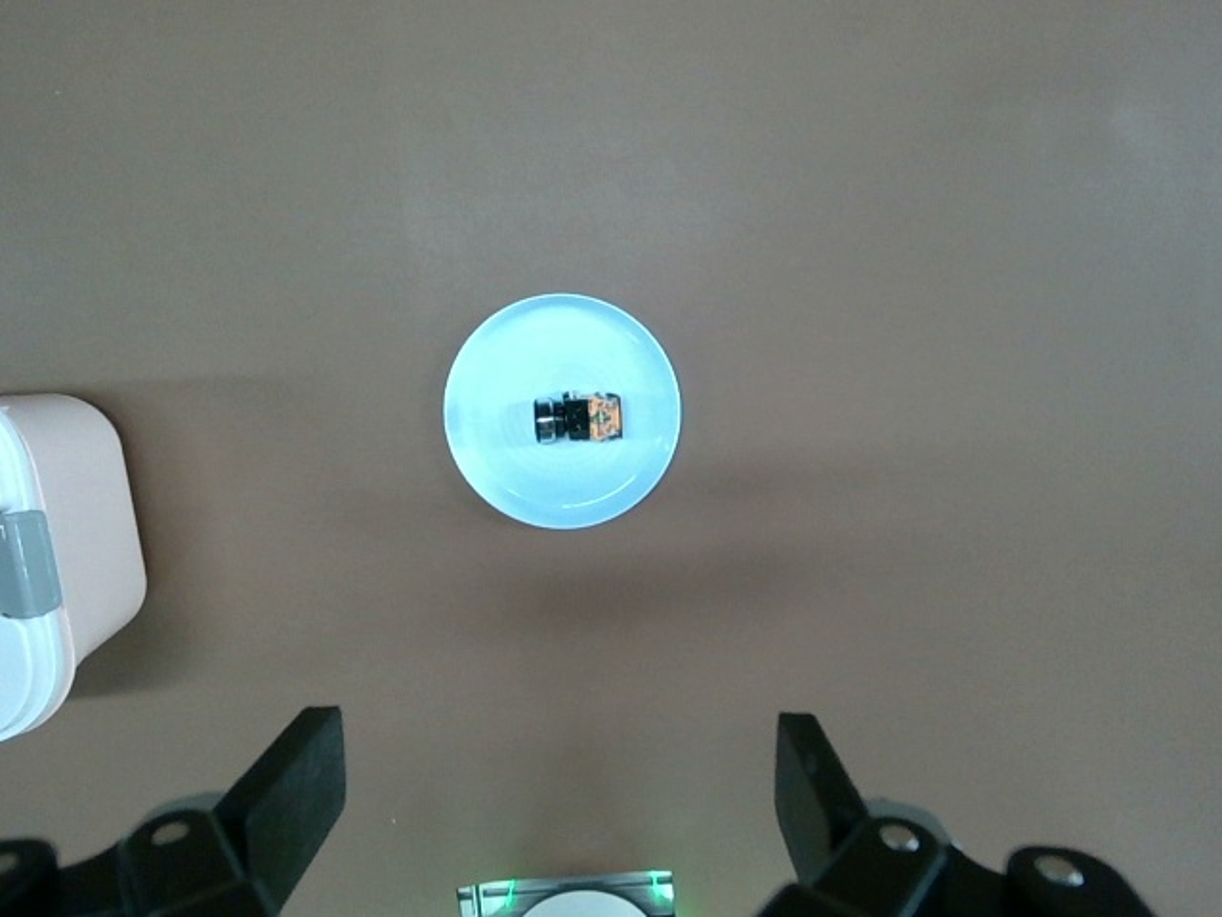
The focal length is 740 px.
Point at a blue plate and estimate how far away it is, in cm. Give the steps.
Pixel: (548, 344)
Edges: (479, 328), (645, 494)
Size in pixels = √((645 - 479)² + (494 - 328)²) = 235 px
True size ≈ 18.4 cm
Distance from the camera = focal length · true size / size in pixels = 740 · 18.4 / 235 = 57.9 cm
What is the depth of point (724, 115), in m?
0.558
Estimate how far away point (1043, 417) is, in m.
0.610
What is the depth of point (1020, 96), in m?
0.562
